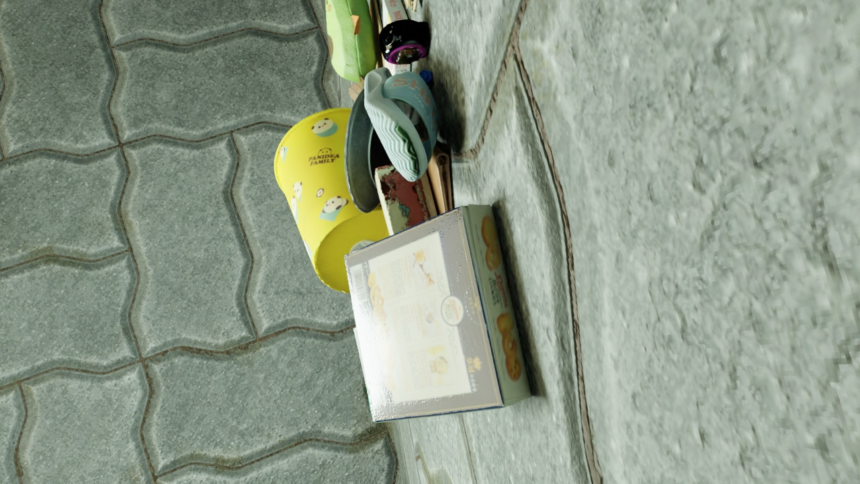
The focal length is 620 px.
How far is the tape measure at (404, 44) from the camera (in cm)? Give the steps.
Opposite edges: (378, 41), (430, 41)
Real size ≈ 6.2 cm
Apparent size = 430 − 378 = 52 px
Distance = focal length × real size / apparent size = 620 × 6.2 / 52 = 73.9 cm
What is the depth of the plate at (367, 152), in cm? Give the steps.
Opposite edges: (362, 91), (362, 212)
Real size ≈ 16.9 cm
Apparent size = 212 − 91 = 121 px
Distance = focal length × real size / apparent size = 620 × 16.9 / 121 = 86.6 cm
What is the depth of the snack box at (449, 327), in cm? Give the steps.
Opposite edges: (422, 222), (462, 412)
Real size ≈ 19.0 cm
Apparent size = √((462 − 422)² + (412 − 222)²) = 194 px
Distance = focal length × real size / apparent size = 620 × 19.0 / 194 = 60.7 cm
